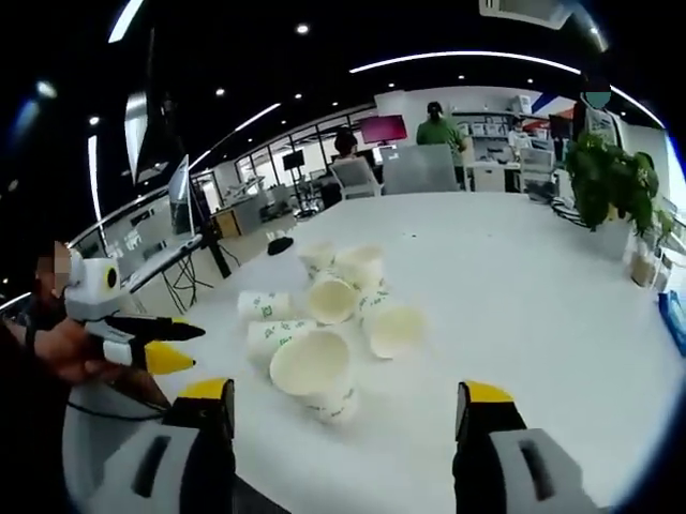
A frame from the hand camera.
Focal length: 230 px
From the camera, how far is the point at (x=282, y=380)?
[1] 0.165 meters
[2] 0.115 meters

1

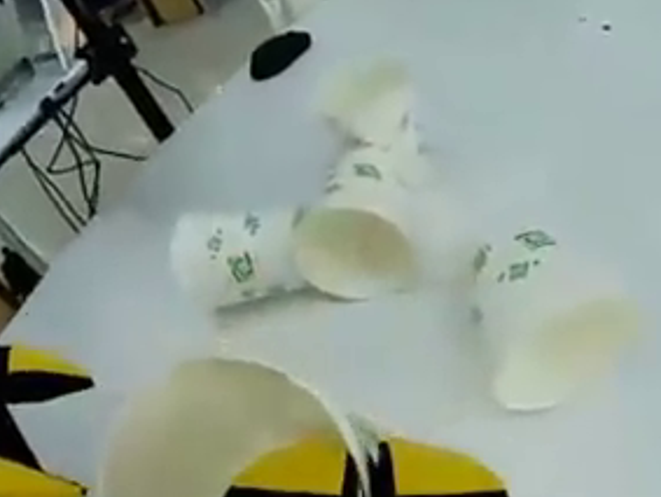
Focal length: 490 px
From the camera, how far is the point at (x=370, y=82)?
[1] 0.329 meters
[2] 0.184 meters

1

